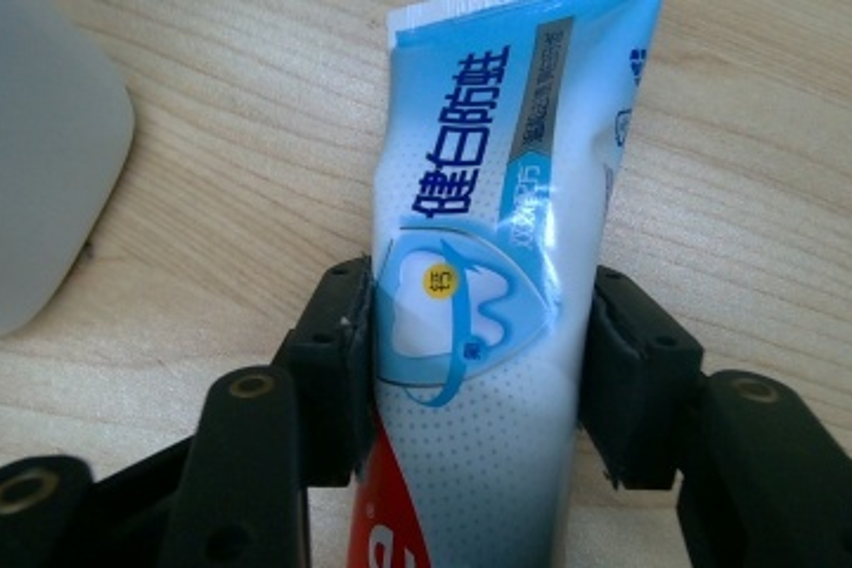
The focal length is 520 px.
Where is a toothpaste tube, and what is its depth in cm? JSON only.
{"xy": [517, 72], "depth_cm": 10.0}
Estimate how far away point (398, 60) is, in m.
0.110
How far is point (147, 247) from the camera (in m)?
0.114
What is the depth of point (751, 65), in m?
0.119
